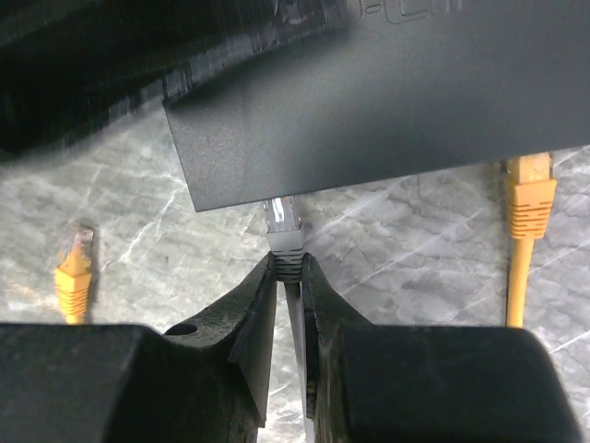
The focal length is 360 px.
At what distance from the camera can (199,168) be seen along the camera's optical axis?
0.413ft

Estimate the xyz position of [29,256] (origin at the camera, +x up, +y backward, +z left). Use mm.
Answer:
(-18, -174, 132)

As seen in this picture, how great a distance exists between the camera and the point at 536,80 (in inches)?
4.03

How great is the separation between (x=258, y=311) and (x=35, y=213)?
0.136m

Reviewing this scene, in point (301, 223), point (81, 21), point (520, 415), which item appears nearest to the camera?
point (520, 415)

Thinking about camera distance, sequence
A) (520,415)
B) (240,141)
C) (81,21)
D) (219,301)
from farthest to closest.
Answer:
(240,141)
(219,301)
(81,21)
(520,415)

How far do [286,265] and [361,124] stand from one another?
2.48 inches

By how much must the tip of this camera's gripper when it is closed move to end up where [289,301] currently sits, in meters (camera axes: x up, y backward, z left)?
(-0.016, -0.004, 0.000)

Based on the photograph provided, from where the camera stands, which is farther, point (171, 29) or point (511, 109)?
point (511, 109)

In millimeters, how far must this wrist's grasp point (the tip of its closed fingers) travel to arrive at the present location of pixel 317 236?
17

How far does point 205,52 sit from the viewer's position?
0.280 feet

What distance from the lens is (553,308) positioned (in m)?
0.151

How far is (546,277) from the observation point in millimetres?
147

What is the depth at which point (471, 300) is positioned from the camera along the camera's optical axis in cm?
15.4

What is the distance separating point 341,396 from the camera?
3.2 centimetres

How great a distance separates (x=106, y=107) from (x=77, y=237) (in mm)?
113

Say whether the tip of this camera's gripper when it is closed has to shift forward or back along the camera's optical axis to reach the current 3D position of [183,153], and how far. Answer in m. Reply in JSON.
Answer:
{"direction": "back", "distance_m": 0.025}

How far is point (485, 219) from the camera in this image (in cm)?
14.2

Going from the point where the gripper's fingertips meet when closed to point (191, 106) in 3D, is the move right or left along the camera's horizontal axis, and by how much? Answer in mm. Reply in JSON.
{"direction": "left", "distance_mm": 31}

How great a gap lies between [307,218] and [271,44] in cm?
6.8

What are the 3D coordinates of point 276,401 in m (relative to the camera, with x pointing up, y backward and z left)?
(-0.094, -0.185, 0.013)

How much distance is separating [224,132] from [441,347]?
0.340ft

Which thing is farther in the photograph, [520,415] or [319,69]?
[319,69]

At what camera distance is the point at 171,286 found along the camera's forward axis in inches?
6.69

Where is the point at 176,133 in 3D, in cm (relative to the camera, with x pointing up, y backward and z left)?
(2.9, -12.3, 4.2)

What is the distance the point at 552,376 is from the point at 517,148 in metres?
0.097

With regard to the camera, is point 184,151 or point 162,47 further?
point 184,151
